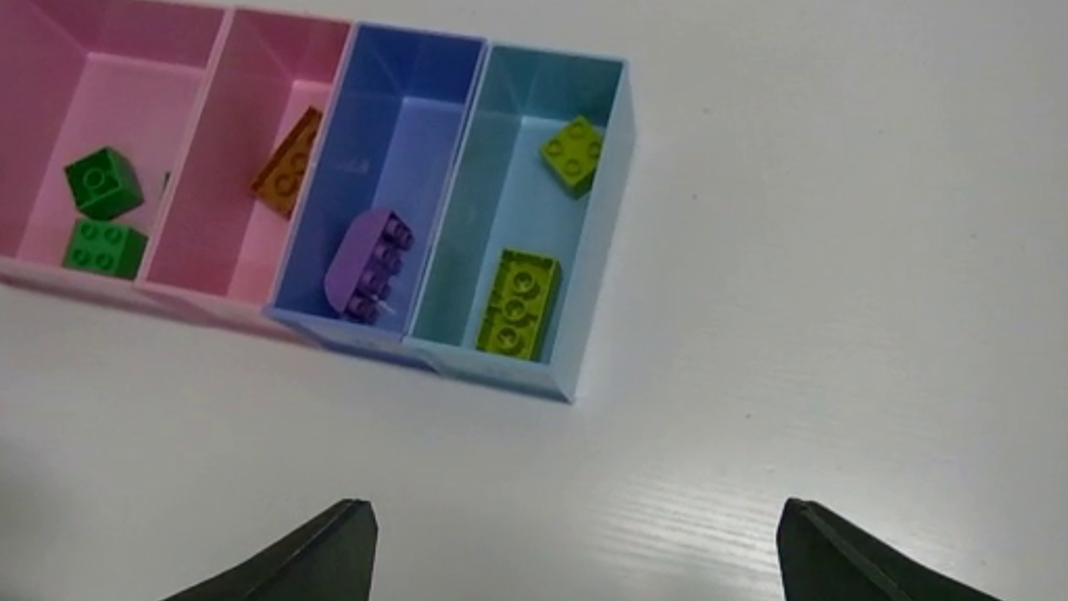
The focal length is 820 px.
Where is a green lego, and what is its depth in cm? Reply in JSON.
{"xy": [101, 178], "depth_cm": 49.2}
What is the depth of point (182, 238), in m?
0.440
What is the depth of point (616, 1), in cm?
49.7
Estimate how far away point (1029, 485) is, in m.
0.412
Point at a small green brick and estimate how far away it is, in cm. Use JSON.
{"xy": [572, 151], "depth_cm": 45.4}
